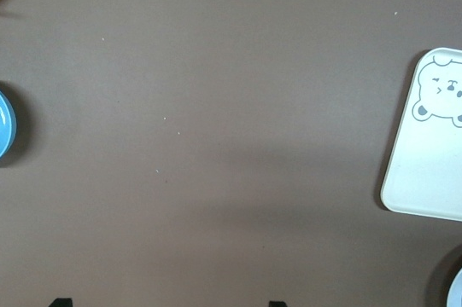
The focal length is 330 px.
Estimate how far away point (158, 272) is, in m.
0.583
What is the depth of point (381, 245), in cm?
58.8
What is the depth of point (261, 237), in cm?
57.6
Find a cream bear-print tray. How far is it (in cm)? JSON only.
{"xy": [429, 171], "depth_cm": 55.9}
